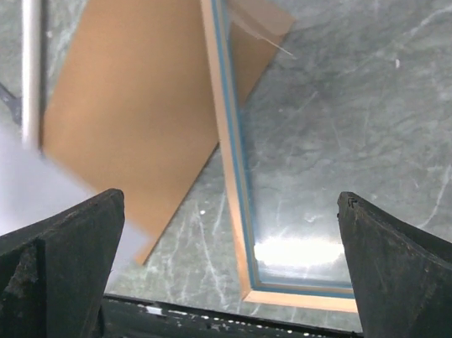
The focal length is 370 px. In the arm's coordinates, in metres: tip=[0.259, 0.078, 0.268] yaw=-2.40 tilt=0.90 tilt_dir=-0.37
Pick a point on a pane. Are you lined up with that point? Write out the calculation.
Pane: at (401, 111)
Going straight down, the gripper lands at: (364, 148)
Error right in the image ≈ 0.034 m
Error up in the image ≈ 0.037 m
Image right, in the arm's axes = (cos(yaw), sin(yaw)) = (cos(-2.40), sin(-2.40)) = (-0.737, -0.675)
Image up, in the arm's axes = (-sin(yaw), cos(yaw)) = (0.675, -0.737)
Move = error right × image right + error up × image up = 0.034 × (-0.737, -0.675) + 0.037 × (0.675, -0.737) = (0.000, -0.050) m
New position = tip + move = (0.259, 0.078) + (0.000, -0.050) = (0.259, 0.028) m
Length of the move = √(0.000² + (-0.050)²) = 0.050 m
Lined up (within 0.02 m)? 0.050 ≥ 0.02, so no
